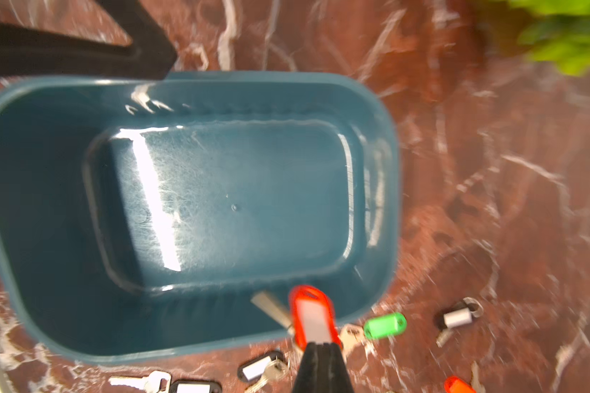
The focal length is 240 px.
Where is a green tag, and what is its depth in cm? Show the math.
Location: (386, 325)
Endpoints: (364, 331), (406, 321)
Apparent size = √((406 - 364)² + (331 - 321)²) = 43 px
Real size ≈ 4.9 cm
Distance = focal length · real size / apparent size = 240 · 4.9 / 43 = 27.3 cm
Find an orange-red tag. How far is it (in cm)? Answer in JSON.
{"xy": [460, 391], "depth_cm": 29.7}
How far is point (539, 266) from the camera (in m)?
0.286
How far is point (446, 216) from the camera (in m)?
0.253
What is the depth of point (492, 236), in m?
0.267
